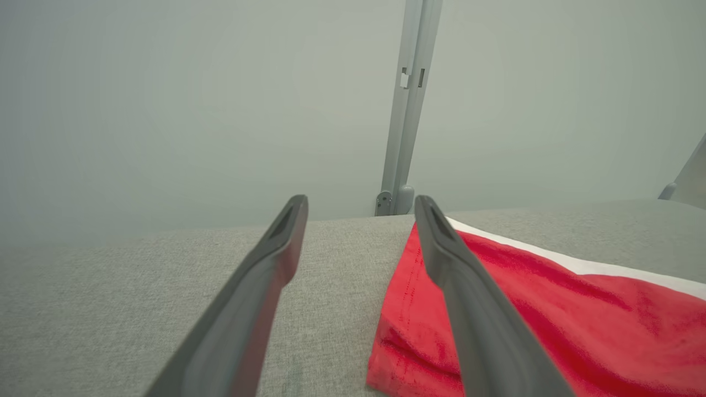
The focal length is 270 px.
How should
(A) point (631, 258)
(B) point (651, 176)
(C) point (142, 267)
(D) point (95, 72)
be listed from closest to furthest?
(C) point (142, 267)
(A) point (631, 258)
(D) point (95, 72)
(B) point (651, 176)

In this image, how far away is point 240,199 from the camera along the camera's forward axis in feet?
1.828

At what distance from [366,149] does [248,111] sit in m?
0.235

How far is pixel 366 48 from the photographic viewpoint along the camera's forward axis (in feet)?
1.533

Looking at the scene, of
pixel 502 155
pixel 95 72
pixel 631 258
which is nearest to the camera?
pixel 631 258

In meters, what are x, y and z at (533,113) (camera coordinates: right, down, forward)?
(0.412, -0.176, 0.610)

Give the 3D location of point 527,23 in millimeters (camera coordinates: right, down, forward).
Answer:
(336, -323, 509)

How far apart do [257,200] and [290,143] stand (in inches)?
5.73

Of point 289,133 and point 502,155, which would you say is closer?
point 289,133

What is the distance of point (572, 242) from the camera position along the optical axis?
0.288 m

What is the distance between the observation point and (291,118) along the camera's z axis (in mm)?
498

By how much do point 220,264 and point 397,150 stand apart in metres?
0.440

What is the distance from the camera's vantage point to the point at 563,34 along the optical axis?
1.743ft

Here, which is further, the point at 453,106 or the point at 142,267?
the point at 453,106

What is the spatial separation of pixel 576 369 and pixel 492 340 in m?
0.161

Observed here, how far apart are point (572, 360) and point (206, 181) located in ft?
1.869

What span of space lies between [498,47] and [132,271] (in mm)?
657

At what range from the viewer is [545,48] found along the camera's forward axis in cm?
54.0

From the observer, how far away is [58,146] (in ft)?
1.444

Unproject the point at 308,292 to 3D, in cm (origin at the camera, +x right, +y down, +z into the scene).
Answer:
(-3.4, 7.7, 20.3)

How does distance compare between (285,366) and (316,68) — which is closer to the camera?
(285,366)

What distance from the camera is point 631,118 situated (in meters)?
0.671

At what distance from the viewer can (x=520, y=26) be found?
51.0cm
